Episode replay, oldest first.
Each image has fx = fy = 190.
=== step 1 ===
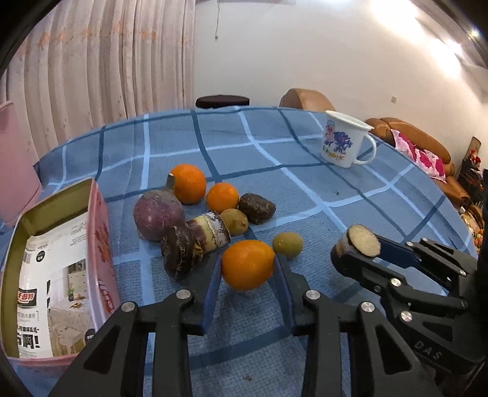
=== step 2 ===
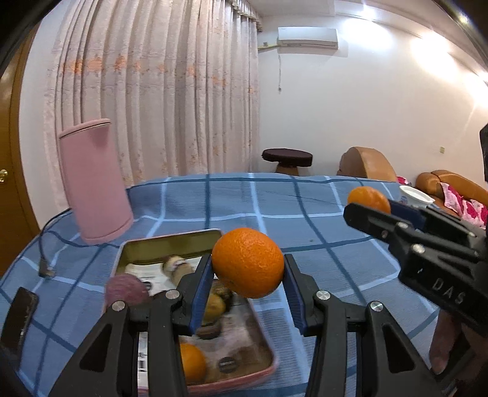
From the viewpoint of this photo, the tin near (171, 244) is 0.244 m away.
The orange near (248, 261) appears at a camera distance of 0.097 m.
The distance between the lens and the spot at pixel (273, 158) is 2.050 m.
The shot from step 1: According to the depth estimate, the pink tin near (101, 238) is 0.132 m from the camera.
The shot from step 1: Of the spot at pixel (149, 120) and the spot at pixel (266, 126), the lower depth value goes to the spot at pixel (149, 120).
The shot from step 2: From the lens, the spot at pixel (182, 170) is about 1.404 m away.
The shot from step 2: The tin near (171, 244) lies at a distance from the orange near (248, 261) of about 0.181 m.
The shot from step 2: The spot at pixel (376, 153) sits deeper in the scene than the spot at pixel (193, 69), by 0.185 m.
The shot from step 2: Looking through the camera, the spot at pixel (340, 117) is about 2.048 m away.
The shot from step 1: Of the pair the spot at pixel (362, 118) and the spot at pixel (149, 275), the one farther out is the spot at pixel (362, 118).
